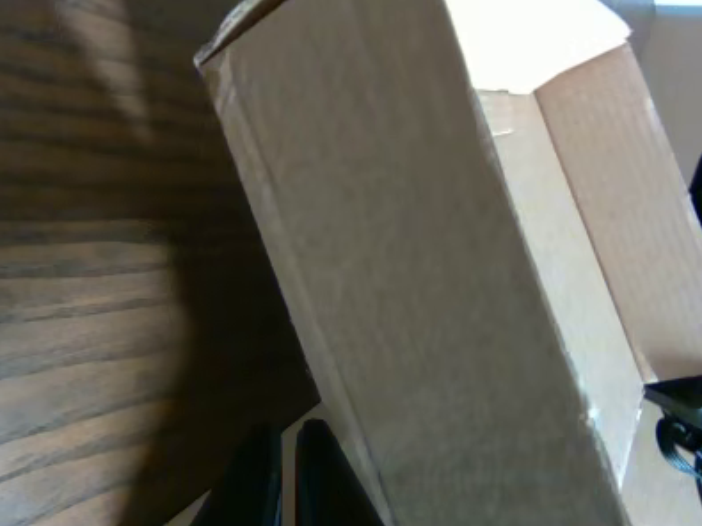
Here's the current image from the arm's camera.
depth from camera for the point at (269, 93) 3.4 in
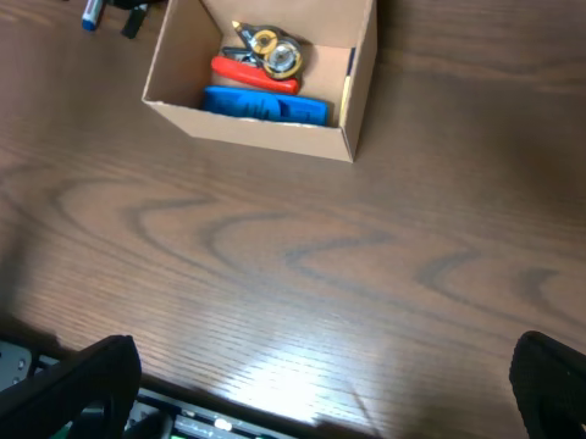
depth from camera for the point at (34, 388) 2.8 in
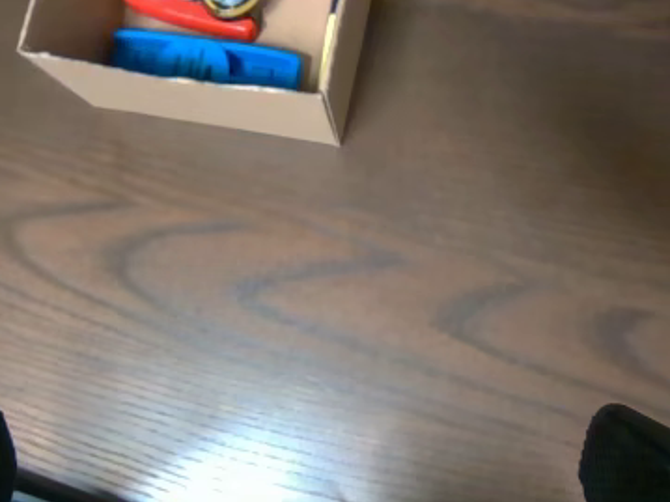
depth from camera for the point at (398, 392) 15.6 in
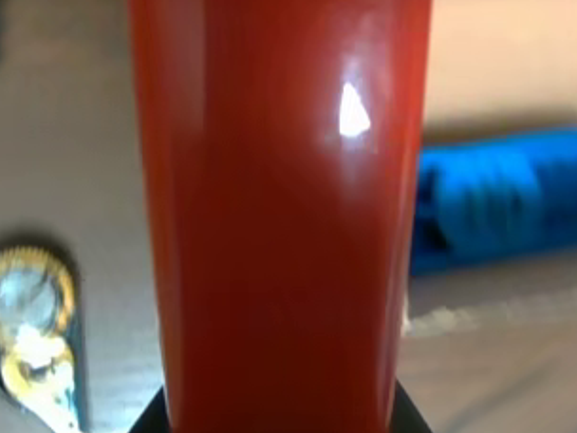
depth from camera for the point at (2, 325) 9.9 in
